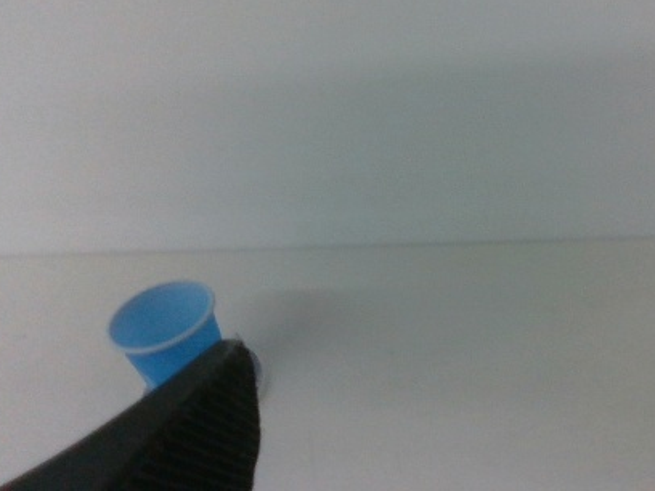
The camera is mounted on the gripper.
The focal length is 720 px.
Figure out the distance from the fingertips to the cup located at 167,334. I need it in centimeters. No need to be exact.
roughly 44 cm
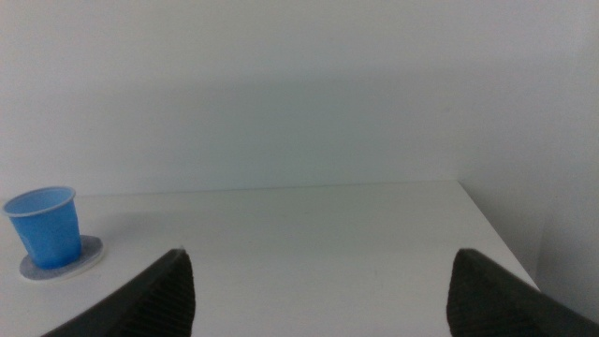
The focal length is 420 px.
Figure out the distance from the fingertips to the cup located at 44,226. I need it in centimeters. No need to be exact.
roughly 44 cm
